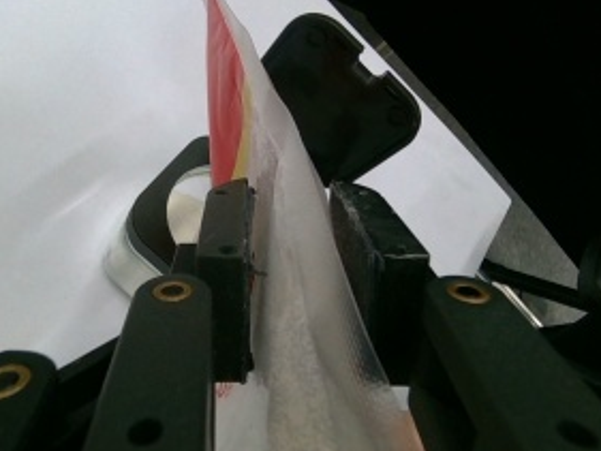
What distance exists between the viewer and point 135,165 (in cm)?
29.2

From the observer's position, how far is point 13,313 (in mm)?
230

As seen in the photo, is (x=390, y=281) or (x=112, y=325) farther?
(x=112, y=325)

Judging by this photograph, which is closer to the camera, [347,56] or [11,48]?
[347,56]

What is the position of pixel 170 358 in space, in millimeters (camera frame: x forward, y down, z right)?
(60, 18, -17)

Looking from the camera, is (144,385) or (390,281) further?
(390,281)

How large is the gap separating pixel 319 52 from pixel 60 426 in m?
0.17

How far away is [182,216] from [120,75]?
0.15 m

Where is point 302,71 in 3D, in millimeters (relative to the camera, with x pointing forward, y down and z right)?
(203, -67, 1)

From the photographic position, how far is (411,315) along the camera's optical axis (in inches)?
3.39

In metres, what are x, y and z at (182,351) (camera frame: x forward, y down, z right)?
(0.061, 0.017, -0.016)

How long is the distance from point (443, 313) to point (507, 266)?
5.107 feet

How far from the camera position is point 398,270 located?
0.274 ft

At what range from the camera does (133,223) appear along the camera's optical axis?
0.651ft

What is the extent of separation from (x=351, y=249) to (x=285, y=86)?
0.439 feet

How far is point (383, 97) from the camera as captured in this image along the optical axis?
197mm

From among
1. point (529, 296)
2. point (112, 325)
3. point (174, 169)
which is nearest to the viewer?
point (174, 169)

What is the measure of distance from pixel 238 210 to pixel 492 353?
5.5 centimetres

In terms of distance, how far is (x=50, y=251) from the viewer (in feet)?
0.82

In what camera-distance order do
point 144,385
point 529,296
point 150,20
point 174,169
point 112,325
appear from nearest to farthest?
point 144,385
point 174,169
point 112,325
point 150,20
point 529,296

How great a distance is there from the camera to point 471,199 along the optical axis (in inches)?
17.98

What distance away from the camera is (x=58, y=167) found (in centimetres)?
26.5
